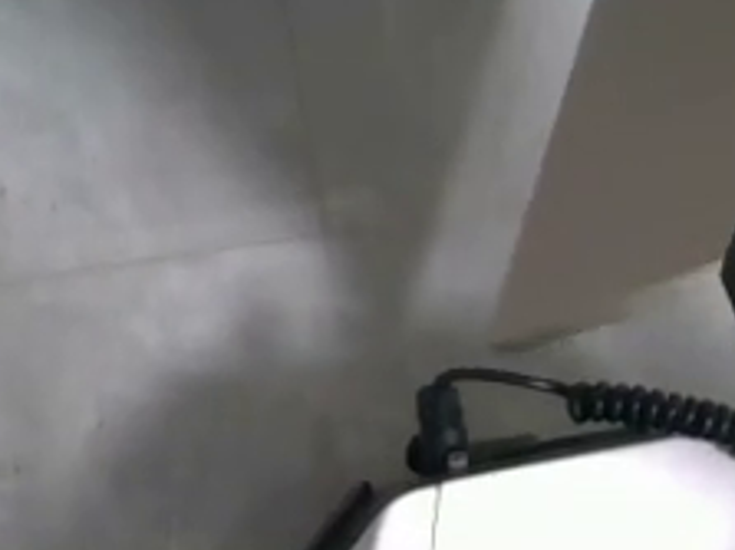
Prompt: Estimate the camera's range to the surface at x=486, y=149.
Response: 84.8 cm

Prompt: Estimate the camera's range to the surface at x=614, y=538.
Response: 55.1 cm

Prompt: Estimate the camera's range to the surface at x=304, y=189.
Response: 81.4 cm

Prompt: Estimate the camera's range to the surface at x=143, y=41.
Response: 80.7 cm

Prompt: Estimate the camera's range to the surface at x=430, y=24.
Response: 85.6 cm

